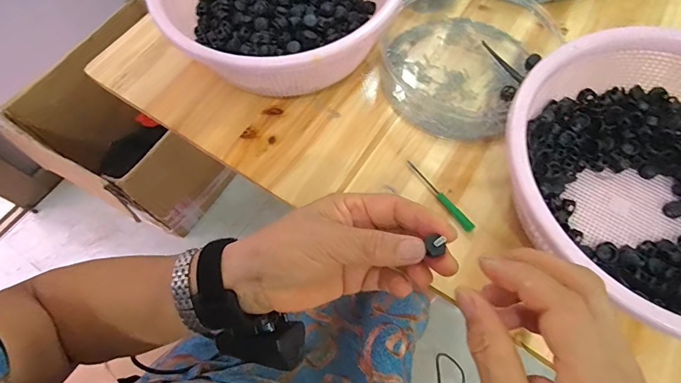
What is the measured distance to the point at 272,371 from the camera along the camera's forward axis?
53.4 centimetres

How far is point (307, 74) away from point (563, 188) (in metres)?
0.287

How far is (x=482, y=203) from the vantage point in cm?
40.6

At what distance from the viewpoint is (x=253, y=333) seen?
288 millimetres

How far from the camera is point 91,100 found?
1107 millimetres

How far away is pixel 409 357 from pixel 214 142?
44.8 centimetres

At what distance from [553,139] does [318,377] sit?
457 mm

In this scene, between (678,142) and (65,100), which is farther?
(65,100)

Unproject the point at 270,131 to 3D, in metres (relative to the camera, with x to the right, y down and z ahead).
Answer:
(-0.082, -0.071, 0.456)

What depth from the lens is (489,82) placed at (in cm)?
46.4

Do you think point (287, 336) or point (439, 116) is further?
point (439, 116)

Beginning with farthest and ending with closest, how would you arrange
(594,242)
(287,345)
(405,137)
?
(405,137) > (594,242) > (287,345)

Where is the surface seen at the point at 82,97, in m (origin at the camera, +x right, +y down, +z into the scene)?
(-0.721, -0.264, 1.084)

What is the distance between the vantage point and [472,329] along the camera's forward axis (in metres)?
0.197

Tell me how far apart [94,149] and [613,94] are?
134.2cm

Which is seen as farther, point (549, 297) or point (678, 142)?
point (678, 142)

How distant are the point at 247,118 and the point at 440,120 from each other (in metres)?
0.228

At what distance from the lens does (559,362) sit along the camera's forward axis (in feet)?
0.558

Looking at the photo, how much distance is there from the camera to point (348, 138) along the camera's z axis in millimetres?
449

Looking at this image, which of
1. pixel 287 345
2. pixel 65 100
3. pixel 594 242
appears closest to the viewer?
pixel 287 345

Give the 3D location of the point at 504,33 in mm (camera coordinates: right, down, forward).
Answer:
(214, -207, 507)

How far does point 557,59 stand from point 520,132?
92 mm

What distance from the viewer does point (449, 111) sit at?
0.447 m
